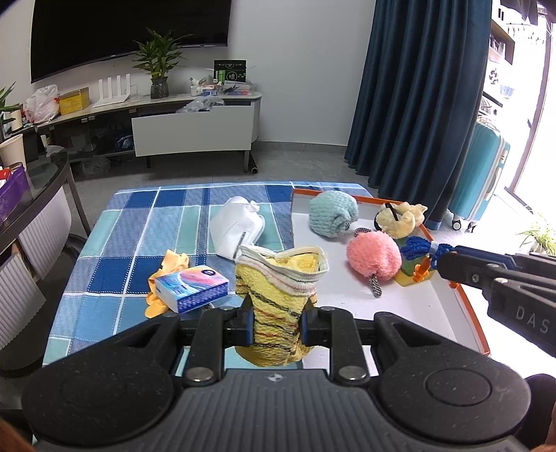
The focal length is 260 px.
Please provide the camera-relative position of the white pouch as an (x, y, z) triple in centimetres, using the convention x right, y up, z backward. -5.7, 0.6, -36.5
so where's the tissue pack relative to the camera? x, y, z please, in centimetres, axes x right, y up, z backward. -9.1, -5.3, -26.4
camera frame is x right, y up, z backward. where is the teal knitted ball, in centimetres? 8.3, 3.5, -38.4
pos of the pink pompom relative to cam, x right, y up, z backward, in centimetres 12.5, -2.4, -31.7
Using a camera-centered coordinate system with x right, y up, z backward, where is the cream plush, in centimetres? 20.8, 3.7, -40.4
